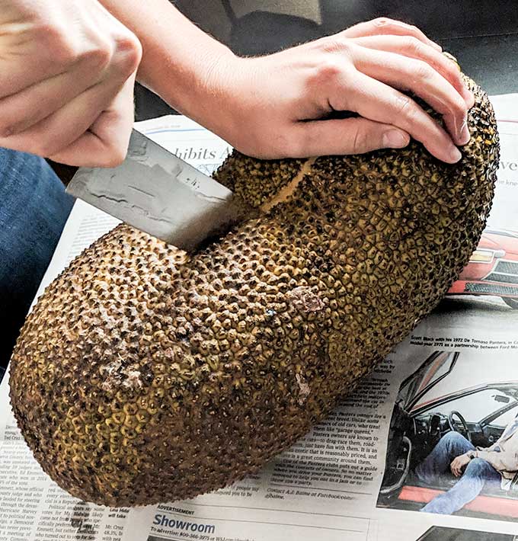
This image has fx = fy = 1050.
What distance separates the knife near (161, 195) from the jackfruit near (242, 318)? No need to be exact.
10 cm.
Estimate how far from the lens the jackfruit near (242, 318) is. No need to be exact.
71 cm.
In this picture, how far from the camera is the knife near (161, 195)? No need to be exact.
71 cm.
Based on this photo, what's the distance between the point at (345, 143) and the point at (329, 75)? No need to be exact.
5 cm.
